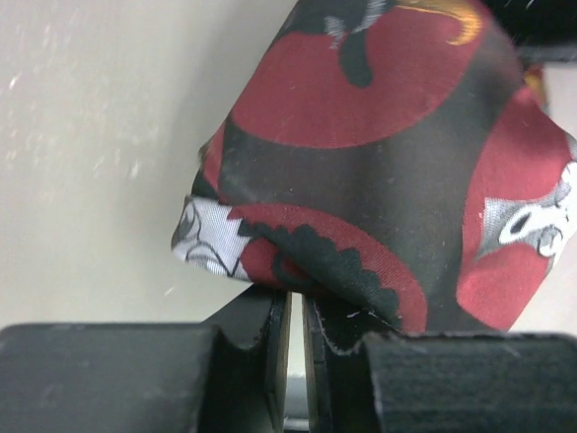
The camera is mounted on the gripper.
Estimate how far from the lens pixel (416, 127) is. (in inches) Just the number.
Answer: 3
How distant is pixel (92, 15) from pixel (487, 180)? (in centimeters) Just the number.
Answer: 12
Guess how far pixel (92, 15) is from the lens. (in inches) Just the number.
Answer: 5
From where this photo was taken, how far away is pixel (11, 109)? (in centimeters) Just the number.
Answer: 12
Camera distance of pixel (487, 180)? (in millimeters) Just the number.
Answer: 86
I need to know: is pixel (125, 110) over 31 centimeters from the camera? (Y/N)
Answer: N
